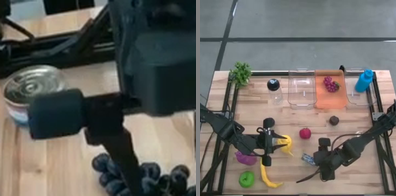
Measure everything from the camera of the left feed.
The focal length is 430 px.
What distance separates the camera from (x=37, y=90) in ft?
1.83

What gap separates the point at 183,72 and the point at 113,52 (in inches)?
16.64

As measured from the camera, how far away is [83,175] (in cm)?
48.6

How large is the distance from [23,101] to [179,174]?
0.23 m

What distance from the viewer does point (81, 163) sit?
501mm

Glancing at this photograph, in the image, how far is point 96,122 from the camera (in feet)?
0.96

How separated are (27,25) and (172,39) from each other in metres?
0.55

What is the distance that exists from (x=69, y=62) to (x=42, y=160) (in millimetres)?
200

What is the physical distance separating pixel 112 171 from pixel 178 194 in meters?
0.07

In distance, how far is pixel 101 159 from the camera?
18.49 inches

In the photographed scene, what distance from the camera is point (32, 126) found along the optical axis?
285mm

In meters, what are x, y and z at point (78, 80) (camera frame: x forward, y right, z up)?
(0.636, -0.030, 0.025)

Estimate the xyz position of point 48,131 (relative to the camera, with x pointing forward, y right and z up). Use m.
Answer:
(0.286, -0.034, -0.023)

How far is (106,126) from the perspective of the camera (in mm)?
294

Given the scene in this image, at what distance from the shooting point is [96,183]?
474 mm

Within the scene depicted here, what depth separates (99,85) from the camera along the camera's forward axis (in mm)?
621

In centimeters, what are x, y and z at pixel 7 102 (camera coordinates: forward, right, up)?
(54.6, -11.8, -0.6)
